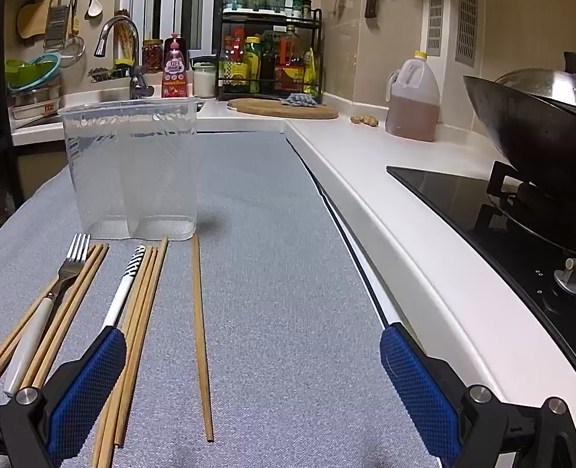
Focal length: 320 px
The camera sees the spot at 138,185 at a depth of 12.1 in.
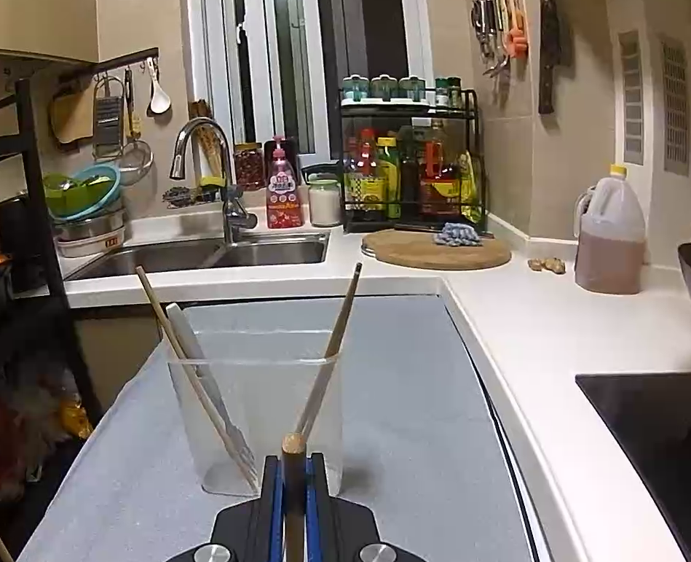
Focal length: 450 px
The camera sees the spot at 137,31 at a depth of 47.4 in.
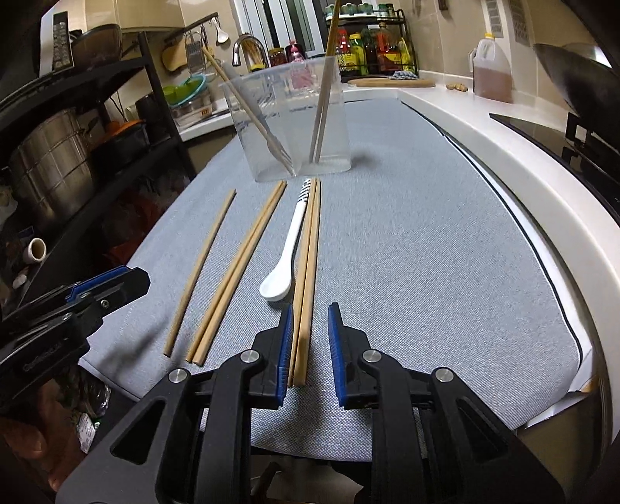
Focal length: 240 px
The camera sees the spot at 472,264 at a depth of 6.1 in.
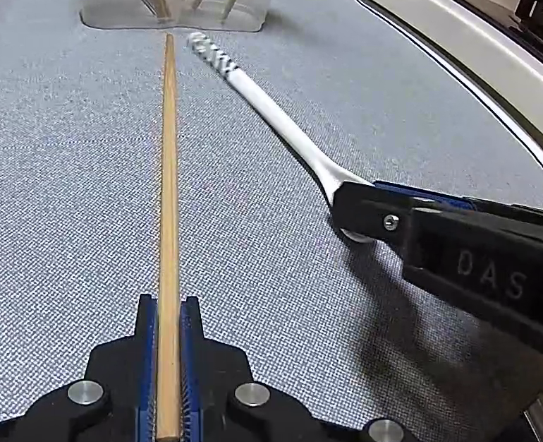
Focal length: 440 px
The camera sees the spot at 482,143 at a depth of 11.4 in.
